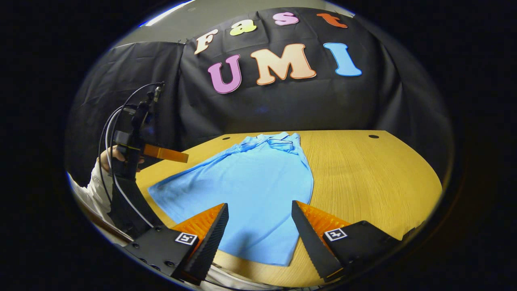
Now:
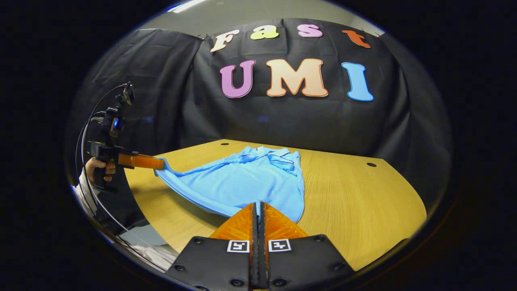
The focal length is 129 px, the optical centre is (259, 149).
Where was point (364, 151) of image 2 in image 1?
[365, 125]
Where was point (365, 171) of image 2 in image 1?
[368, 143]
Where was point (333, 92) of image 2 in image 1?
[320, 72]
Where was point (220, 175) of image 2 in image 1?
[224, 165]
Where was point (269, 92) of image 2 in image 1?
[259, 81]
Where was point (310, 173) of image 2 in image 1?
[311, 150]
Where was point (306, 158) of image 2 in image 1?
[306, 137]
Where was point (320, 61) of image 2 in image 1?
[302, 45]
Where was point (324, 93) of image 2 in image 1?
[313, 73]
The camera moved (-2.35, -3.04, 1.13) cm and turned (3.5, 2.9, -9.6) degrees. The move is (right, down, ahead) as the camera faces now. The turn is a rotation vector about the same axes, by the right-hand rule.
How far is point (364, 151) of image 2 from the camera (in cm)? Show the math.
Same point in image 1: (365, 125)
Lens distortion: too large to triangulate
Depth ≈ 57.1 cm
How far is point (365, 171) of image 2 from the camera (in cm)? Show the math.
Same point in image 1: (368, 143)
Lens distortion: too large to triangulate
Depth ≈ 37.3 cm
